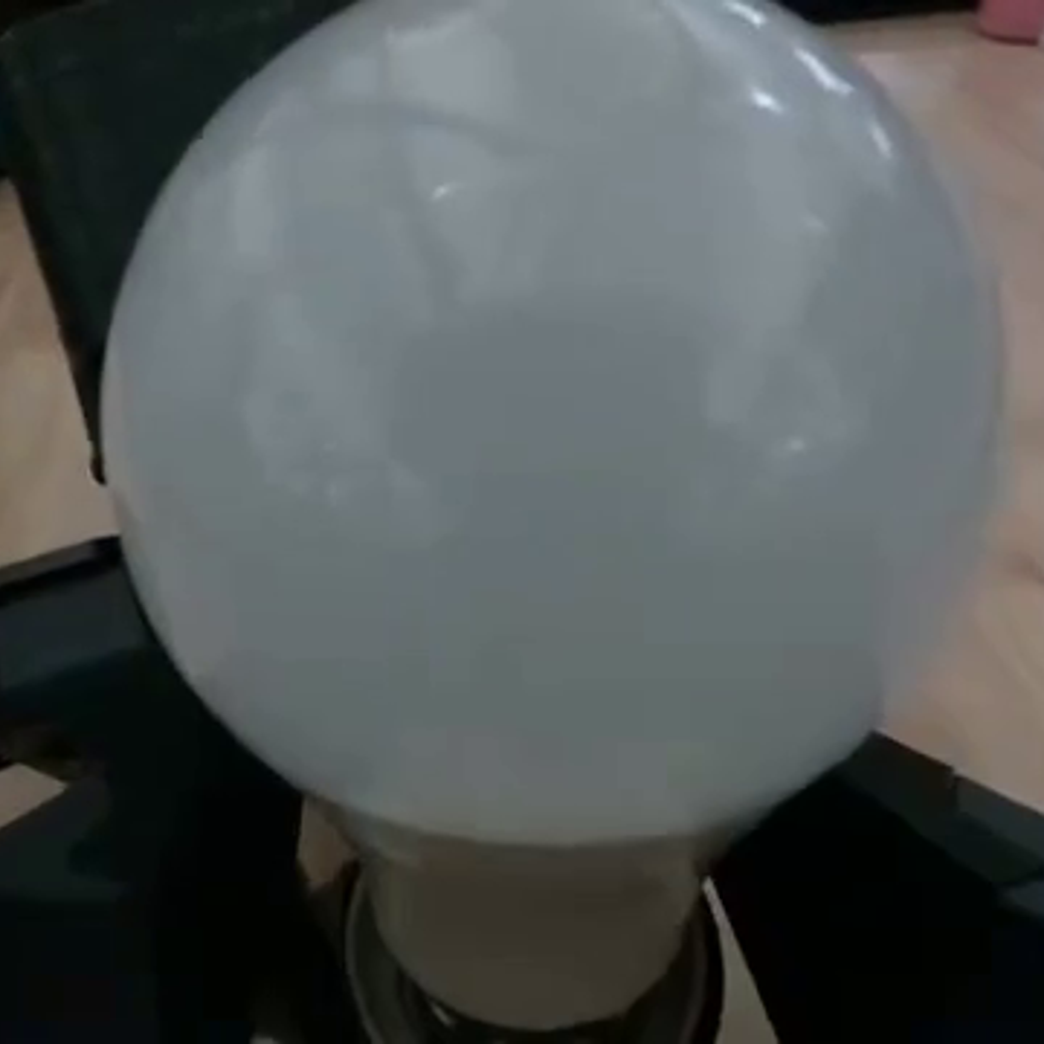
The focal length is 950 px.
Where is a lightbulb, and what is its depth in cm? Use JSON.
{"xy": [552, 372], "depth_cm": 5.4}
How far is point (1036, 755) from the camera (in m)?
0.189
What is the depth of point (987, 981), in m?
0.063
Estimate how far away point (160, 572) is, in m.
0.065
